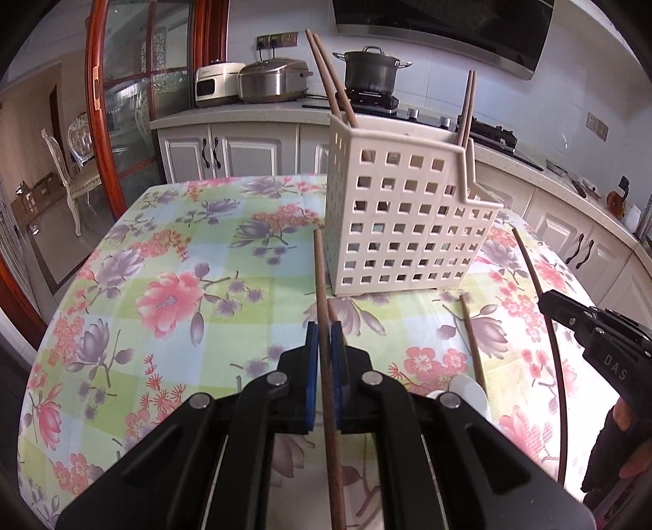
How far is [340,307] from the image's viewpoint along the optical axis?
22.5 cm

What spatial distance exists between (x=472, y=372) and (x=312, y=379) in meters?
0.174

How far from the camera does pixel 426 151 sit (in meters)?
0.142

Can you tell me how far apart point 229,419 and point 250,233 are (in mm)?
264

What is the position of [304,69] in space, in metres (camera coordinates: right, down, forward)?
(-0.091, -0.892, 0.868)

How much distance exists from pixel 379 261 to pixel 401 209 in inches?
1.93

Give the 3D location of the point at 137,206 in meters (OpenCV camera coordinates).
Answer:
(-0.343, -0.112, 0.357)

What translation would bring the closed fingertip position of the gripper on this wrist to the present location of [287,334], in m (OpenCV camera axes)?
(-0.030, 0.019, 0.069)

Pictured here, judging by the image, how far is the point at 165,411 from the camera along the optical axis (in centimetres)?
13.6

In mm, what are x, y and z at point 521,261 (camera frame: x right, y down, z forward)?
(308, -11, 306)

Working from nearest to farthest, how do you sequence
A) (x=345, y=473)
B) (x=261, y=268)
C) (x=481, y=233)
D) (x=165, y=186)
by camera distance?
(x=345, y=473) < (x=481, y=233) < (x=261, y=268) < (x=165, y=186)

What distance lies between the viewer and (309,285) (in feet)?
0.799

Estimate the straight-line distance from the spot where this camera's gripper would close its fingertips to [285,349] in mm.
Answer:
73

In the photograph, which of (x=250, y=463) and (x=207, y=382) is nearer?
(x=250, y=463)

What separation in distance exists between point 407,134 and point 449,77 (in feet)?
3.543

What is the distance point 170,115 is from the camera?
102.4 cm

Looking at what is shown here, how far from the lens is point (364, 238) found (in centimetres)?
18.7

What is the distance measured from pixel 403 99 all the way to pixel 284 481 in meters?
1.327

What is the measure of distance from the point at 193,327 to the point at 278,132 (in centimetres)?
71.9

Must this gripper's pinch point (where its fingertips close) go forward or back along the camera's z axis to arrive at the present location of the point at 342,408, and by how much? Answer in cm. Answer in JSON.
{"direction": "back", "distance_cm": 6.5}

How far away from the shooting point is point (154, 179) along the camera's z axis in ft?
3.714

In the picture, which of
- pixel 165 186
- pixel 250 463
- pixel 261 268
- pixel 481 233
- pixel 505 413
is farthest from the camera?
pixel 165 186

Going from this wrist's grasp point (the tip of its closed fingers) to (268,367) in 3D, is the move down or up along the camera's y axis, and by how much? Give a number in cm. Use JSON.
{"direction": "down", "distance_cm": 4.0}

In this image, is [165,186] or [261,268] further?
[165,186]

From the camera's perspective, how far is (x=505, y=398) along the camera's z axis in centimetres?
15.4

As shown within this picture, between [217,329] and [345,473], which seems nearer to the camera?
[345,473]

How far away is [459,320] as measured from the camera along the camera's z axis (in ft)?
0.717
